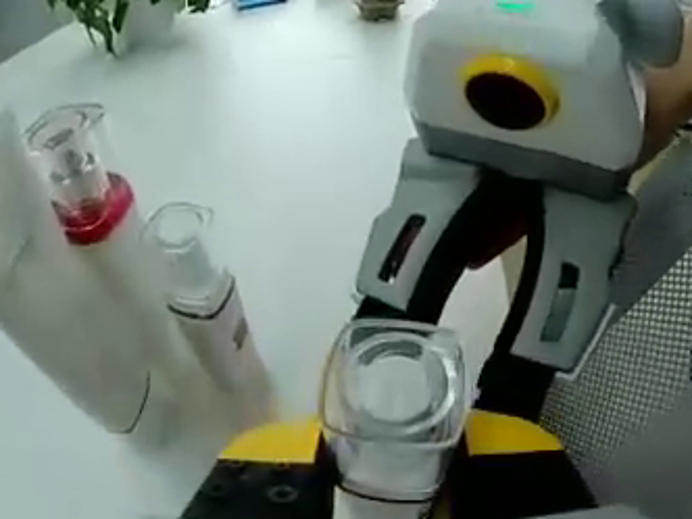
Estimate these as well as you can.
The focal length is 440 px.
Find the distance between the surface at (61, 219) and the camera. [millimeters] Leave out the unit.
155

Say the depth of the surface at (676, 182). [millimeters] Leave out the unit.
180

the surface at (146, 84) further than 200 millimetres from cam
Yes

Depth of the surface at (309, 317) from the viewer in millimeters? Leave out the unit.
290

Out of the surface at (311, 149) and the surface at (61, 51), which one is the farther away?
surface at (61, 51)

